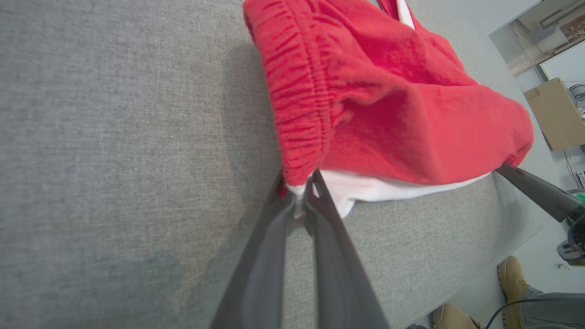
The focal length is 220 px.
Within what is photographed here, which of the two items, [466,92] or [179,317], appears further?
[466,92]

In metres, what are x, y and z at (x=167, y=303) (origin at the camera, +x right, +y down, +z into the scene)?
(-0.050, 0.058, 0.086)

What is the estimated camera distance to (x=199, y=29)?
0.118 m

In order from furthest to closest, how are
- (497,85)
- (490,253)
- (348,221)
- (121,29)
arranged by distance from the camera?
(497,85), (490,253), (348,221), (121,29)

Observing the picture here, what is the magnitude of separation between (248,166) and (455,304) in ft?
2.756

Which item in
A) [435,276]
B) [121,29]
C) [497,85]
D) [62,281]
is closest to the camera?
[62,281]

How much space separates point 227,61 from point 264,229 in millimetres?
94

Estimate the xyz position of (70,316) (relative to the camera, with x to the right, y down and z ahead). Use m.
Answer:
(-0.078, 0.056, 0.072)

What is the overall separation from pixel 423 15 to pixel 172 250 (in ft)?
1.196

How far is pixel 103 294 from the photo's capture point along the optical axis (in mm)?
77

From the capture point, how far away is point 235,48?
0.125 meters

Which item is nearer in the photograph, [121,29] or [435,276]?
[121,29]

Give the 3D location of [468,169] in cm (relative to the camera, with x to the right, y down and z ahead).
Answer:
(14.6, 1.0, 18.1)

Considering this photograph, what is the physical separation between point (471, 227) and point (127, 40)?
0.289 m

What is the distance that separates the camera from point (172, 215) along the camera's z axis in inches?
3.64

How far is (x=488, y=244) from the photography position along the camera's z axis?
21.9cm

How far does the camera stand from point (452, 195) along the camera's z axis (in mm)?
191

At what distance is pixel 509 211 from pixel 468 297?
624mm

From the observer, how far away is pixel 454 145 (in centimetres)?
17.1

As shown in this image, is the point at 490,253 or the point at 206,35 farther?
the point at 490,253

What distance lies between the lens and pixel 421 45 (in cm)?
15.1

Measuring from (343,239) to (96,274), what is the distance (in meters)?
0.089

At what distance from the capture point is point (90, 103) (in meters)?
0.087
